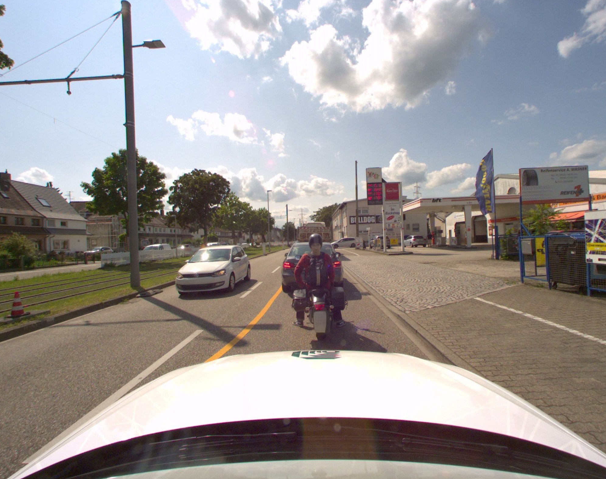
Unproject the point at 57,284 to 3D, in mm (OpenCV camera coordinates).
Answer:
(-11032, 1989, 13582)

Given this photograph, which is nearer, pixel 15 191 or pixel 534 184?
pixel 534 184

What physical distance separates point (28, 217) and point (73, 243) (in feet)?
23.2

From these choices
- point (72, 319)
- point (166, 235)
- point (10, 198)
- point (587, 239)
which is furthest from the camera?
point (166, 235)

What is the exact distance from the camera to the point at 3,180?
122ft

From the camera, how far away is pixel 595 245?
5536mm

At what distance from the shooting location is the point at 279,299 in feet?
25.9

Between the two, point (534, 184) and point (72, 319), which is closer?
point (72, 319)

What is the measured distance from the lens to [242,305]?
23.3 ft

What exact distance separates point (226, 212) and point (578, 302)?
177 feet

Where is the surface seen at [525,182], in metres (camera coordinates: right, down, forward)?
(6.21, -1.57, 7.99)

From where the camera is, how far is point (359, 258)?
21.6 metres

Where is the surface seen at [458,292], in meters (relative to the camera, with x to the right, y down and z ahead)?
(3.93, 1.31, 7.32)

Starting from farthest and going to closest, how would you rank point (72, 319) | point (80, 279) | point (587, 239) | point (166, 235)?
point (166, 235) > point (80, 279) > point (72, 319) > point (587, 239)

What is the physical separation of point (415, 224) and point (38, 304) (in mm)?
59029

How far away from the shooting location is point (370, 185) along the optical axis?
25425 mm

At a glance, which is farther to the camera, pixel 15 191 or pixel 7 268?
pixel 15 191

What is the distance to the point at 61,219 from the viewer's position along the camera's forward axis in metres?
39.9

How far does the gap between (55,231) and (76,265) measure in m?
14.0

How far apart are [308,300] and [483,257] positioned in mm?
16432

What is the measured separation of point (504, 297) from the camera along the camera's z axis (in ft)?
21.3

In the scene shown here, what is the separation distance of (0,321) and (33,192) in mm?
45774

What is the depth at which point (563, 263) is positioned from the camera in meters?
6.79
